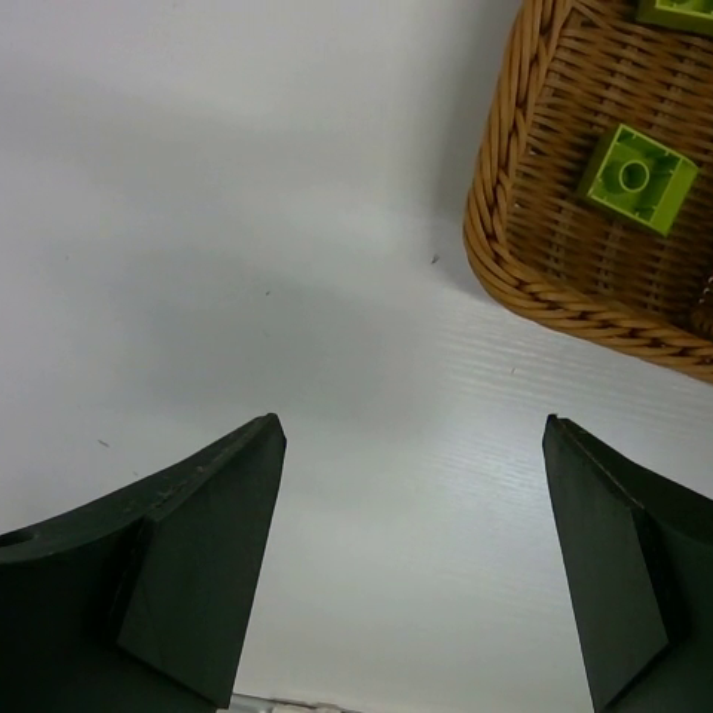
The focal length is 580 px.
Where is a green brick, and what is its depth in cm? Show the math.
Location: (635, 177)
Opposite edges: (591, 156), (683, 201)
Apparent size = sqrt((683 - 591)**2 + (201 - 156)**2) = 102 px
True size ~ 4.5 cm
Depth = focal length * true size / apparent size = 580 * 4.5 / 102 = 25.6 cm
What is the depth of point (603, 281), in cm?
27.7
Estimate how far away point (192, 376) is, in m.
0.284
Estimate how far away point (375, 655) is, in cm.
32.9
